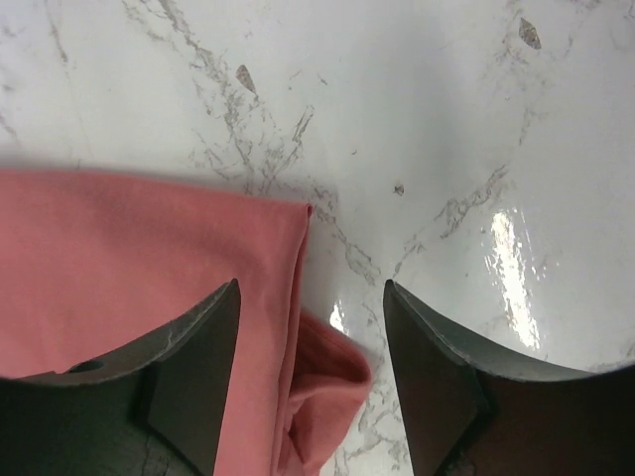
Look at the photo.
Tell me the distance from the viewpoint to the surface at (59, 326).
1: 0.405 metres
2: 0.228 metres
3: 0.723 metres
2

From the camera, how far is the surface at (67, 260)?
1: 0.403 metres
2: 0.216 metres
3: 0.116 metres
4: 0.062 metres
2

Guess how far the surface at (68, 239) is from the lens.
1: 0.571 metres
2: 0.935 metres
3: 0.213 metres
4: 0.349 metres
3

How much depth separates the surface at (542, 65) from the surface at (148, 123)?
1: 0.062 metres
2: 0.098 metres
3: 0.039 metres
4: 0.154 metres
1

